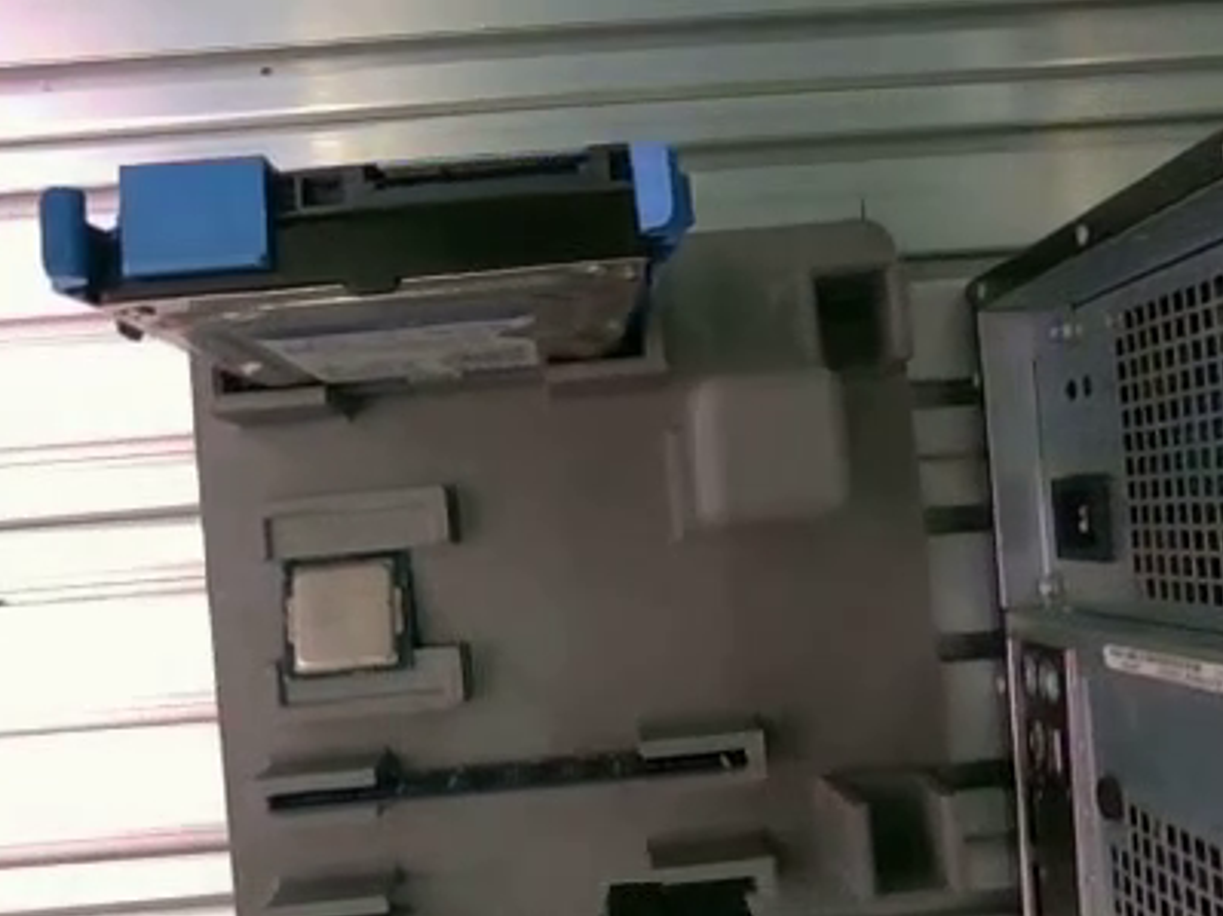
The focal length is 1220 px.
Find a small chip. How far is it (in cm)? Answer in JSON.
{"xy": [341, 605], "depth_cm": 35.7}
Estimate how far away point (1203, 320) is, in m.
0.27
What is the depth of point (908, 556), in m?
0.37
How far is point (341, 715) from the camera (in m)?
0.35
